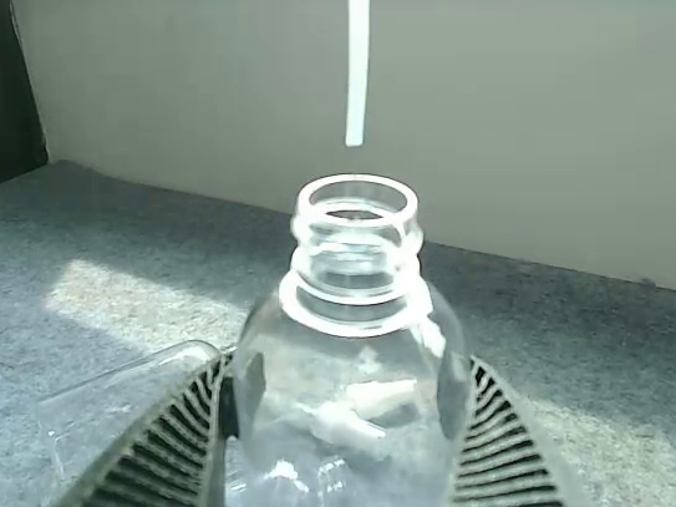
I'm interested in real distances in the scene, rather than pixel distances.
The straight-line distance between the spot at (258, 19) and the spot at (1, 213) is 34.1 cm.
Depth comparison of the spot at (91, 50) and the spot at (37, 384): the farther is the spot at (91, 50).
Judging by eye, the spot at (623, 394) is 32.8 cm from the camera.
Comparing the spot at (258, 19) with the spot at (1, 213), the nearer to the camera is the spot at (258, 19).
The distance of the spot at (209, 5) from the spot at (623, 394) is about 46.7 cm.
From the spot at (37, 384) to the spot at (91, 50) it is 42.1 cm.
